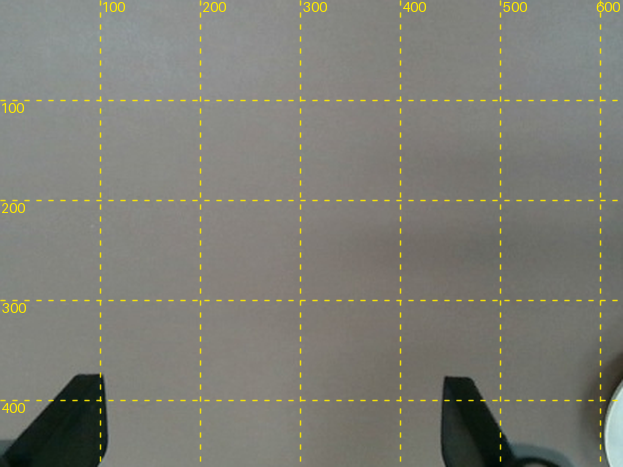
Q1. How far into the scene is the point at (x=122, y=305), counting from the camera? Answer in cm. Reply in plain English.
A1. 66.1 centimetres, roughly.

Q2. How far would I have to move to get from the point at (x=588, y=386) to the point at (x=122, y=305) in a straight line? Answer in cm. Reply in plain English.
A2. It comes to 55.0 centimetres.

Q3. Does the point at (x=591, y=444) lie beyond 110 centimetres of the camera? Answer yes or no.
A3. no

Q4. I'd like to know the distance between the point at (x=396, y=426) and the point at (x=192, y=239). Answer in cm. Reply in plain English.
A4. About 32.8 centimetres.

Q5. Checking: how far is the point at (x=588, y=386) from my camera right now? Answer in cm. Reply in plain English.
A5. It's 68.1 centimetres away.

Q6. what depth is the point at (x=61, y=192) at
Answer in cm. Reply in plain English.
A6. Maybe 62.9 centimetres.

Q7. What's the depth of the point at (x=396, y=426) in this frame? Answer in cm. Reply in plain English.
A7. I'd say 69.5 centimetres.

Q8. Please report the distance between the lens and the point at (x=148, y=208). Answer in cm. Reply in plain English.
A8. Looks like 63.2 centimetres.

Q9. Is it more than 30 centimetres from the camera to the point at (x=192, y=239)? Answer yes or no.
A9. yes

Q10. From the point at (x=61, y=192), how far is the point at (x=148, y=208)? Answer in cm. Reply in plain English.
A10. approx 9.8 centimetres

